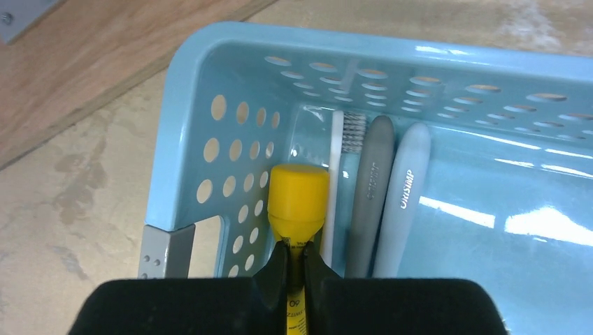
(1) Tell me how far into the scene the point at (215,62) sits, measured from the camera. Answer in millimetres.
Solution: 94 mm
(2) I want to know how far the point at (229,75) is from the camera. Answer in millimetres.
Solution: 103 mm
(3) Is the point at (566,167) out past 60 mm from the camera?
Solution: yes
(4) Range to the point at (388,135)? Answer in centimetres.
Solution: 14.3 cm
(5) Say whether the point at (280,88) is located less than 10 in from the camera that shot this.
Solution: yes
